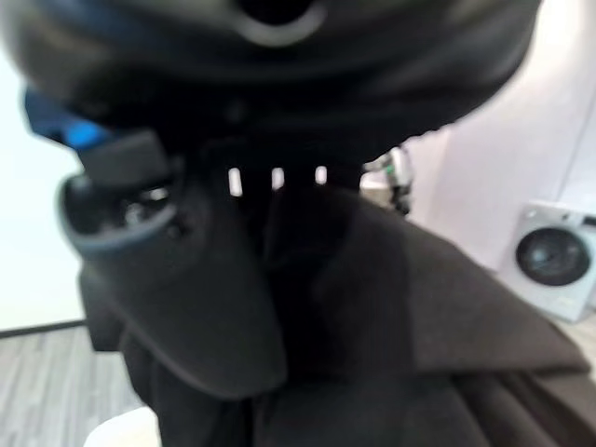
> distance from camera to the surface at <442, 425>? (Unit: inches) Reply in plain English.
The z-distance from the camera to the surface at <442, 425> is 2.5 inches.
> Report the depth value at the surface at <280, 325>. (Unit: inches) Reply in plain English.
The photo places the surface at <280, 325> at a depth of 3.0 inches.
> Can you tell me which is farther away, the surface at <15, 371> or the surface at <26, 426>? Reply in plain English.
Of the surface at <15, 371> and the surface at <26, 426>, the one farther from the camera is the surface at <15, 371>.
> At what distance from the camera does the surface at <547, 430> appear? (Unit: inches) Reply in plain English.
The depth of the surface at <547, 430> is 2.5 inches.
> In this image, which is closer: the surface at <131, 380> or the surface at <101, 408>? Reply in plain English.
Looking at the surface at <131, 380> and the surface at <101, 408>, what sits nearer the lens is the surface at <131, 380>.
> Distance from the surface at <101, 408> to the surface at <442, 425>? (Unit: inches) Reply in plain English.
The distance separating the surface at <442, 425> and the surface at <101, 408> is roughly 49.8 inches.
